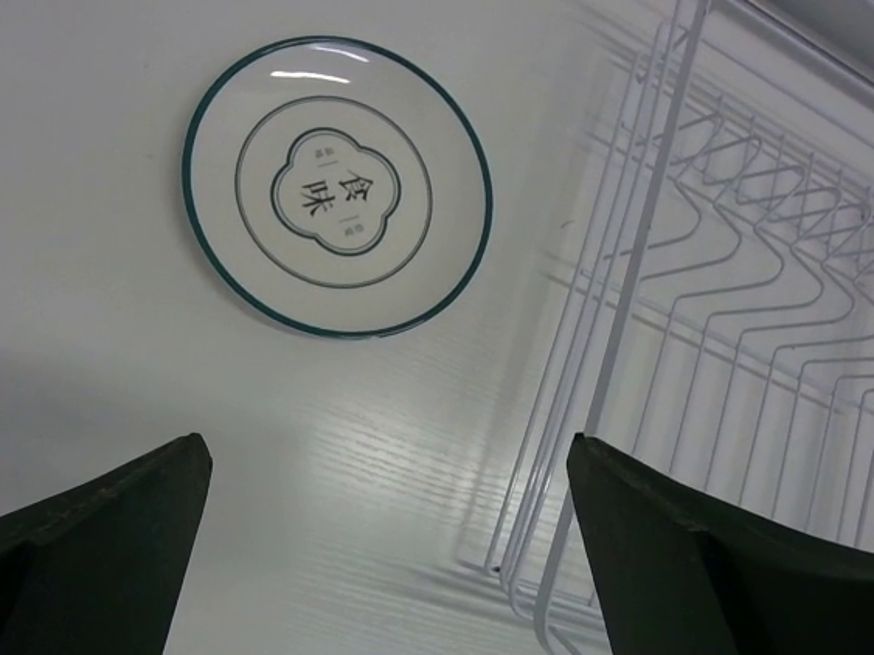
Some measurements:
> I'm about to grab the thin-rimmed plate near (339, 193). How wide is it?
about 184 millimeters
> Give me the depth of the thin-rimmed plate near (339, 193).
about 360 millimeters
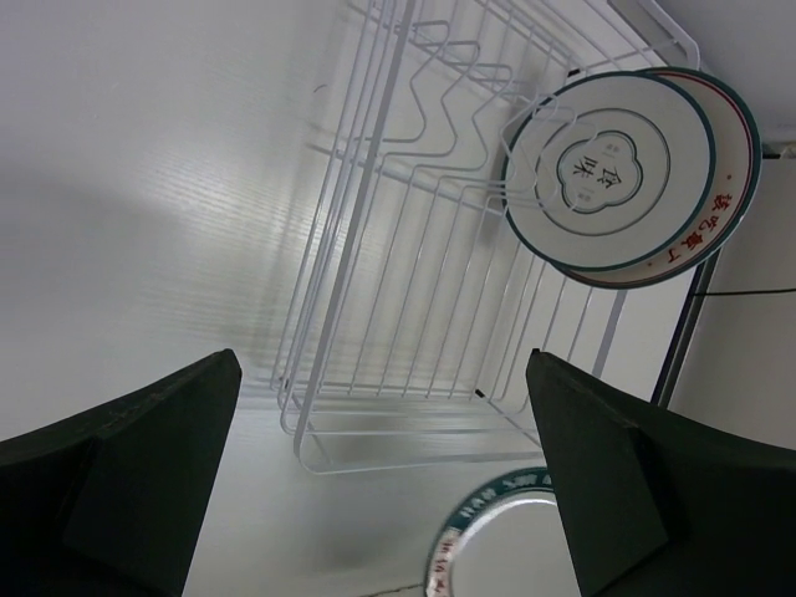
> Give me the depth of the thin-rimmed plate near (610, 164).
about 436 millimeters
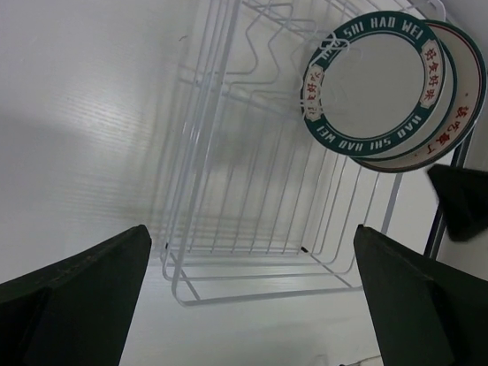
> Give me the depth of the thin-rimmed plate near (371, 90).
about 448 millimeters
